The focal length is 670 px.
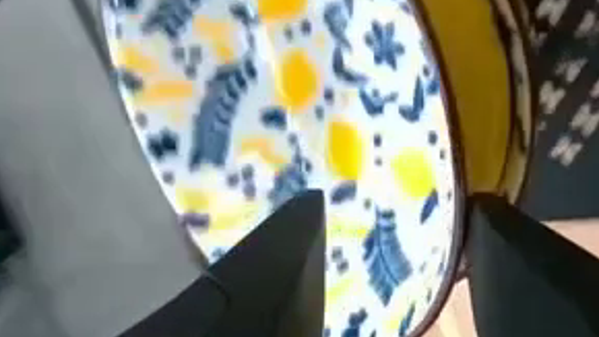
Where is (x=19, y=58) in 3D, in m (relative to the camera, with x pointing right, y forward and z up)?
(-0.938, 2.292, 0.373)

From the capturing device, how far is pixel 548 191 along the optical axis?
7.76 inches

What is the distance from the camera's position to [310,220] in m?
0.093

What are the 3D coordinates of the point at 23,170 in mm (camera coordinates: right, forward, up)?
(-1041, 2621, -1)

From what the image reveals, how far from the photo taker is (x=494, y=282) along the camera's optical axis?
0.091m

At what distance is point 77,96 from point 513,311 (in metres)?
2.270

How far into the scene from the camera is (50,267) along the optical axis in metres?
2.873

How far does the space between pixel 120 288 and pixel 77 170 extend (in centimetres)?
51.0

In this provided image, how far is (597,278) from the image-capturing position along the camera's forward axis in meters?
0.075

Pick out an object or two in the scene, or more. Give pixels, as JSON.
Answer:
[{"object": "cream-yellow patterned mini bowl", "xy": [281, 67]}]

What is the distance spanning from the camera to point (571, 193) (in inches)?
7.60

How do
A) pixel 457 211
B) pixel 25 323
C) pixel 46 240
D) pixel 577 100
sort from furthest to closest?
pixel 25 323, pixel 46 240, pixel 577 100, pixel 457 211

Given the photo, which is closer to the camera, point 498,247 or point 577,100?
point 498,247

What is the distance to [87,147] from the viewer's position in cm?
231.9

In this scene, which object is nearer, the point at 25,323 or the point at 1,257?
the point at 1,257

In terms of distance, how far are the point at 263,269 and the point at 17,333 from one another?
11.894 feet

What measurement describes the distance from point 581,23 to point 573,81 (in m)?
0.017

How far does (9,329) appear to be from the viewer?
11.112 ft
